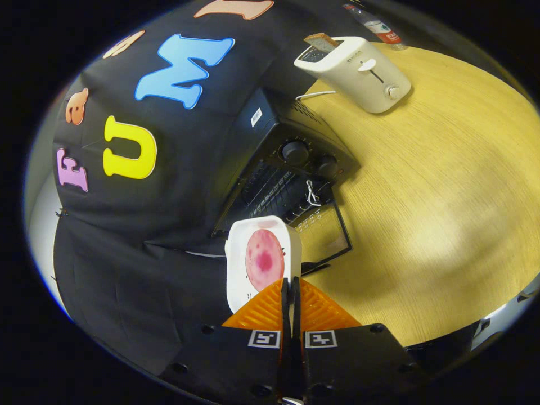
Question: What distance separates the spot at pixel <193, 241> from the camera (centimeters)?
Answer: 94.5 centimeters

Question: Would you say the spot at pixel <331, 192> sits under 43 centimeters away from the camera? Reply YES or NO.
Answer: YES

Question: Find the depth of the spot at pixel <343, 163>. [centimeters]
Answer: 27.9 centimeters

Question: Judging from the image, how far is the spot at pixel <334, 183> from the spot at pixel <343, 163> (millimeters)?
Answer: 59 millimeters

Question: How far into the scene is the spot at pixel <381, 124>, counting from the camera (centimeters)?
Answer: 28.3 centimeters

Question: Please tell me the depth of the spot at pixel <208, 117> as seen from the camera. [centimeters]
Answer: 60.2 centimeters

